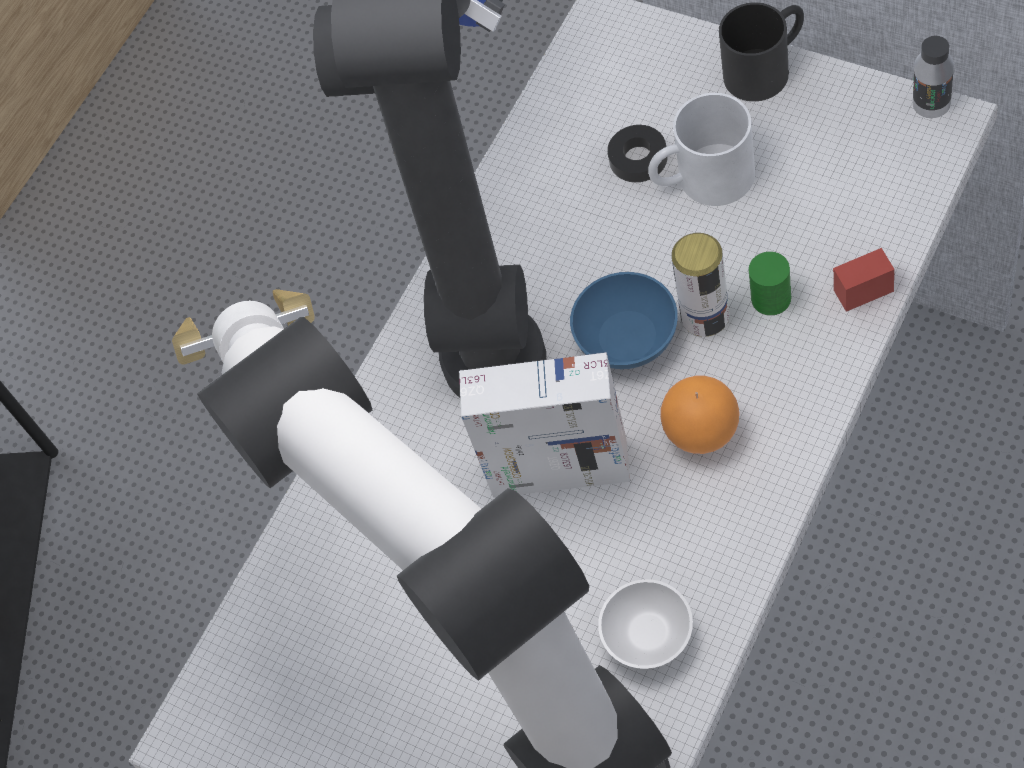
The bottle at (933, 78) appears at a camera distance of 7 ft.
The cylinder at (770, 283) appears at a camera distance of 6 ft.
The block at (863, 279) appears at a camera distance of 6 ft.
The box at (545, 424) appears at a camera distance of 6 ft.
